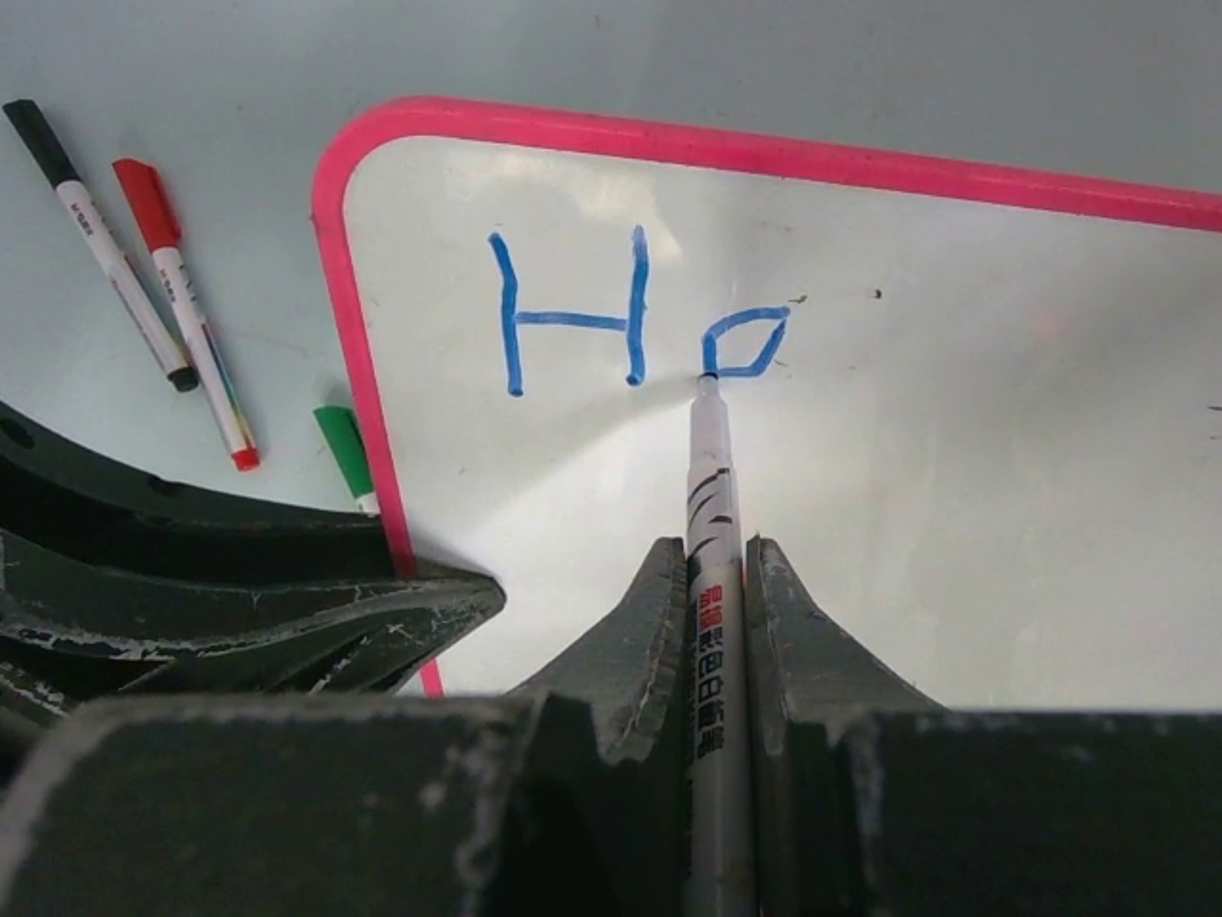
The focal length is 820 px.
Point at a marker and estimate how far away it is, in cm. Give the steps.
Location: (23, 113)
Endpoints: (16, 102), (192, 389)
Apparent size = sqrt((192 - 16)**2 + (389 - 102)**2) = 337 px
True size ~ 14.4 cm
Depth = focal length * true size / apparent size = 820 * 14.4 / 337 = 35.0 cm
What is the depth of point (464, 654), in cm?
26.2
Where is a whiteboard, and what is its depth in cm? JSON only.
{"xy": [1131, 411], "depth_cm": 19.0}
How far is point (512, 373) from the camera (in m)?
0.185
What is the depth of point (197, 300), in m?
0.358
